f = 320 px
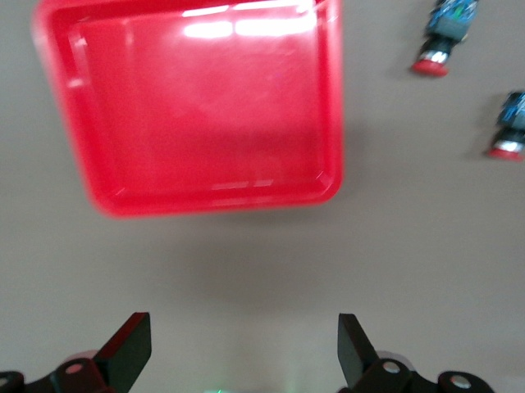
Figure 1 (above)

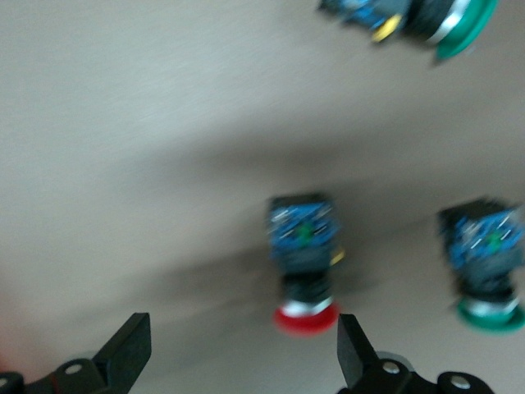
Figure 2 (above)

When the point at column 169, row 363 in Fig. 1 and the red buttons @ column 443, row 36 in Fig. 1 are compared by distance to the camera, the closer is the red buttons @ column 443, row 36 in Fig. 1.
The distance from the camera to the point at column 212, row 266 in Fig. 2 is 204 millimetres.
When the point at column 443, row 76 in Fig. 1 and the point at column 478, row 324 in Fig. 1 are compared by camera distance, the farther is the point at column 478, row 324 in Fig. 1.
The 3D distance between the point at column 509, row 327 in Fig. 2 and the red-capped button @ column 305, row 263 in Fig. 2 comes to 130 millimetres.
